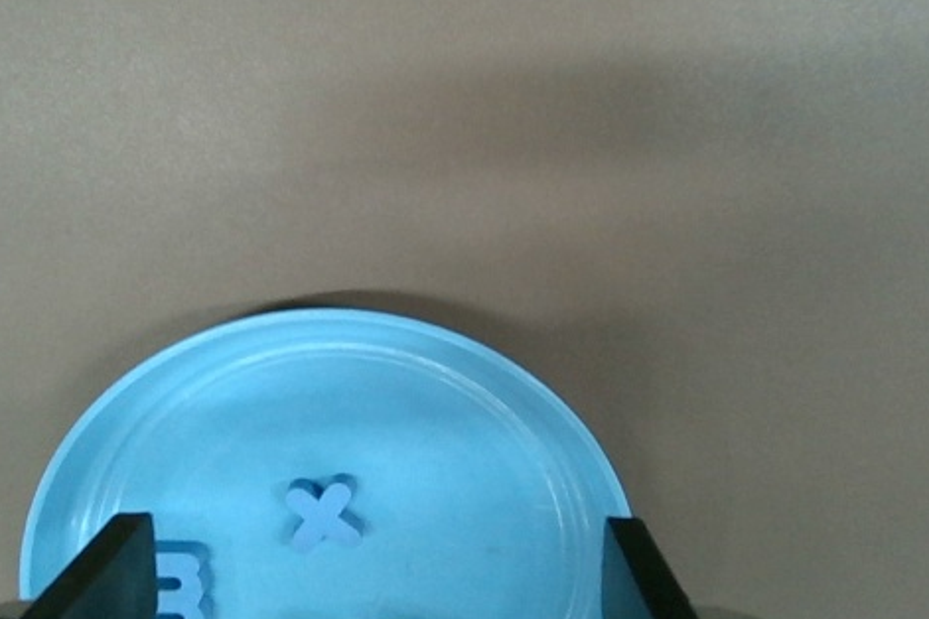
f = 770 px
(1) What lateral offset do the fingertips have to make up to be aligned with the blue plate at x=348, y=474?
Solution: left by 1.7 cm
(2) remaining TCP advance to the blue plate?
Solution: 9.5 cm
